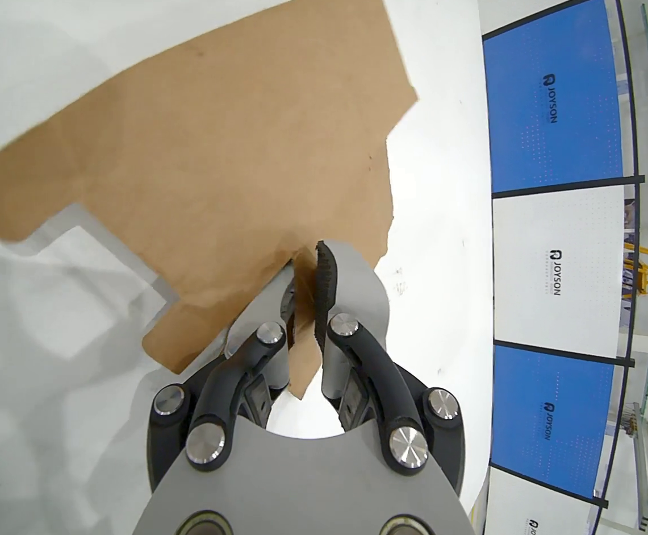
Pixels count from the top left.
Judging by eye, the carton at (222, 153) is 0.115m from the camera.
Judging by eye, point (271, 256) is 0.138m from the camera.
Measured from the camera, the closer of point (409, 104) and point (342, 72) is point (342, 72).
Of point (165, 443) and point (469, 399), the one farther from the camera is point (469, 399).
In this image, the depth of point (306, 110) is roughly 0.150m.
